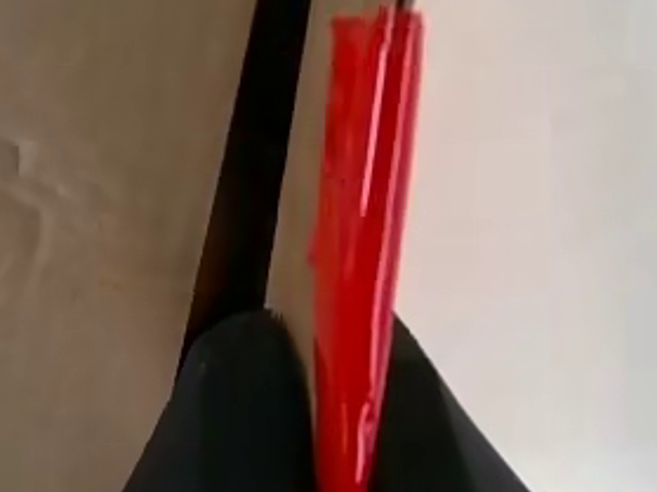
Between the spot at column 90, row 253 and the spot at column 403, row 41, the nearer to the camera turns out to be the spot at column 403, row 41.
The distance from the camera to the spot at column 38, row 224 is 10.5 cm.
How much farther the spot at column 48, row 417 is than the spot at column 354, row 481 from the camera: 4.2 cm.
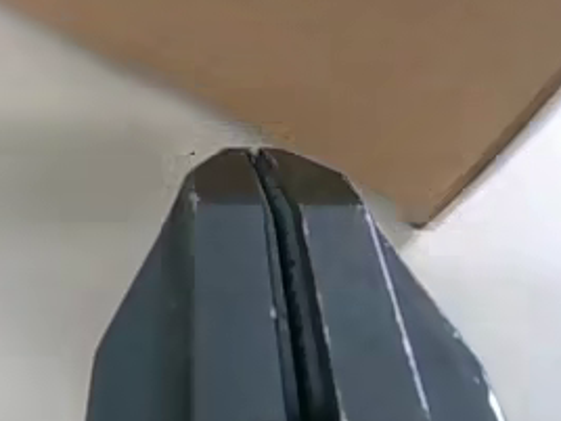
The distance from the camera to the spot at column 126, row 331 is 6.8 cm.
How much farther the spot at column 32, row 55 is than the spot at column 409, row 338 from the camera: 7.5 cm.
